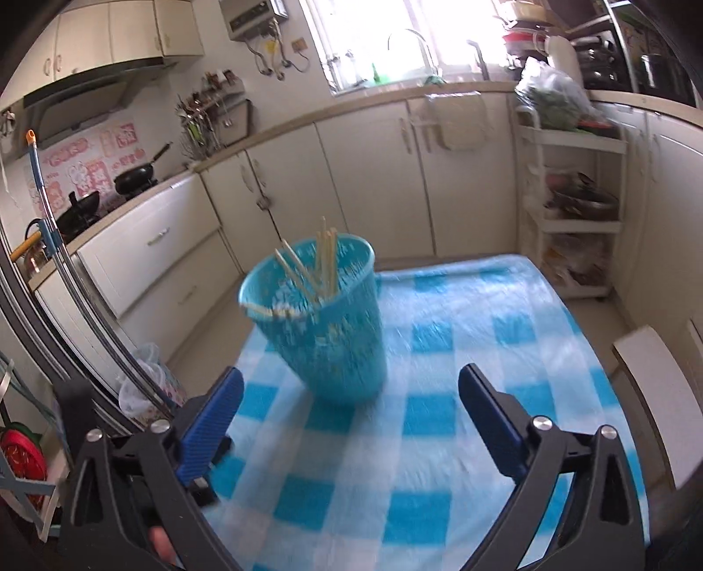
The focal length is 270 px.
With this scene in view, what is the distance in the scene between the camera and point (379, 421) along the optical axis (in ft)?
0.87

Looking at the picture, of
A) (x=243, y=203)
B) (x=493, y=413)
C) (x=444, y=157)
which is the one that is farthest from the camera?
(x=243, y=203)

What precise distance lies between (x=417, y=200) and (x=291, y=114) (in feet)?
3.36

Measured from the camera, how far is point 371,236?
1.17 m

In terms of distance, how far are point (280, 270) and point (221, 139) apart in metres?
1.66

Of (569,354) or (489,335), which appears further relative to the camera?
(489,335)

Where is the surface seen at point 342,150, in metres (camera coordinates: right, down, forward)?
(-0.036, -0.562, 0.954)

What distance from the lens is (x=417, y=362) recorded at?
31.6cm

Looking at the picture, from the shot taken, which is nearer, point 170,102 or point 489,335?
point 489,335

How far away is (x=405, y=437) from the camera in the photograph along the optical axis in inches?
9.52

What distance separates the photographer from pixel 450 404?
10.09 inches

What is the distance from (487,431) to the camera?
0.08 meters

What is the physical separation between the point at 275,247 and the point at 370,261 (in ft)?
4.05

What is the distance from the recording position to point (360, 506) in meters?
0.19

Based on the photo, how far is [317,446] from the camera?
0.844ft

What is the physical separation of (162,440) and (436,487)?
0.23m

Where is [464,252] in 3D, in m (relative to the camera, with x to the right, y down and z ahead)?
(0.483, -0.177, 1.078)
